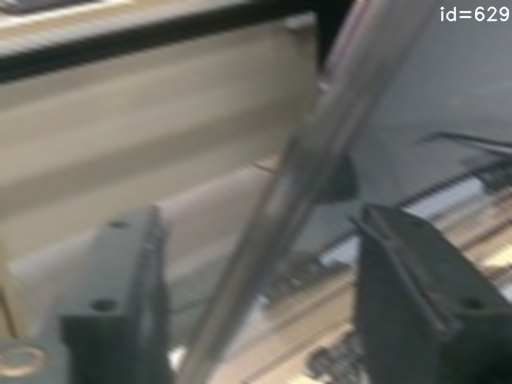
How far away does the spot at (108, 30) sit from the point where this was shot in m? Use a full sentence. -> The spot at (108, 30) lies at roughly 0.96 m from the camera.
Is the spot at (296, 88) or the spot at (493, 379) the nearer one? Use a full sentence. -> In this photo, of the spot at (296, 88) and the spot at (493, 379), the one closer to the camera is the spot at (493, 379).
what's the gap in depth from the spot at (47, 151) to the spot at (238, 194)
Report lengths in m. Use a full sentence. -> The spot at (238, 194) is farther from the camera than the spot at (47, 151) by 0.72 m.
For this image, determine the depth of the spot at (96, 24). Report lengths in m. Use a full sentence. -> Looking through the camera, the spot at (96, 24) is about 1.02 m away.
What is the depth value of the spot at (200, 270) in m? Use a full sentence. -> Along the camera's viewing axis, the spot at (200, 270) is 1.85 m out.
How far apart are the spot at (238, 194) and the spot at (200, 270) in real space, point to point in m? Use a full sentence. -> As the crow flies, the spot at (238, 194) to the spot at (200, 270) is 0.32 m.
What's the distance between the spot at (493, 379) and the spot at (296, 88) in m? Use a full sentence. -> The segment joining the spot at (493, 379) and the spot at (296, 88) has a length of 1.71 m.
